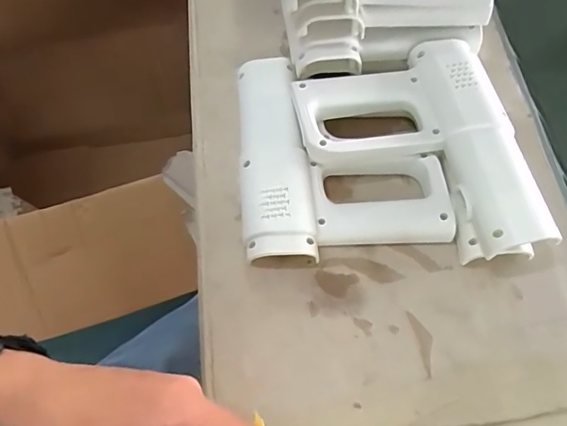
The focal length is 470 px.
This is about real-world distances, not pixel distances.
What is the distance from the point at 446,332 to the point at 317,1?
12.05 inches

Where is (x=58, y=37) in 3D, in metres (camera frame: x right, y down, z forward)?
(-0.520, -0.406, 1.131)

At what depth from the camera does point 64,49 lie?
115.4 centimetres

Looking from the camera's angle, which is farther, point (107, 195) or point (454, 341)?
point (107, 195)

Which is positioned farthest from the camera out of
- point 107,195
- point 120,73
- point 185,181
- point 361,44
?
point 120,73

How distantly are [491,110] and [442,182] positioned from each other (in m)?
0.073

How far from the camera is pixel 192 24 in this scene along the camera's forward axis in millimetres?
528

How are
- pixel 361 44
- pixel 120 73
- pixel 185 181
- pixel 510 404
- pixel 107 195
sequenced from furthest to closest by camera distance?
pixel 120 73, pixel 107 195, pixel 185 181, pixel 361 44, pixel 510 404

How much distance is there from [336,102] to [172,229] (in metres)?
0.469

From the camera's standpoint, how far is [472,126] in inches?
15.19

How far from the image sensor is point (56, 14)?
105.9 centimetres

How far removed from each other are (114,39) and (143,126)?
0.846 ft

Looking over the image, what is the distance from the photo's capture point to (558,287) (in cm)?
38.3

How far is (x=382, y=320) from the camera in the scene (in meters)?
0.387

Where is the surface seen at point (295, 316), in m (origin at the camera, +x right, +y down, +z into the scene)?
(0.011, 0.087, 0.394)

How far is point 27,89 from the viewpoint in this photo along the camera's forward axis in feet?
3.995

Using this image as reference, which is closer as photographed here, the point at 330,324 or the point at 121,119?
the point at 330,324

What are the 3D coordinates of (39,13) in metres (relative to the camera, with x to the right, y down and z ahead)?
(-0.520, -0.426, 1.044)

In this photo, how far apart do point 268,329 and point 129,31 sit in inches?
39.74

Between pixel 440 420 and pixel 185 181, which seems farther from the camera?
pixel 185 181

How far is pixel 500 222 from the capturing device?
1.167 ft

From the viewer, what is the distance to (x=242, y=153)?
431mm

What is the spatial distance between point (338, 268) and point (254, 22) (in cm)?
30.5
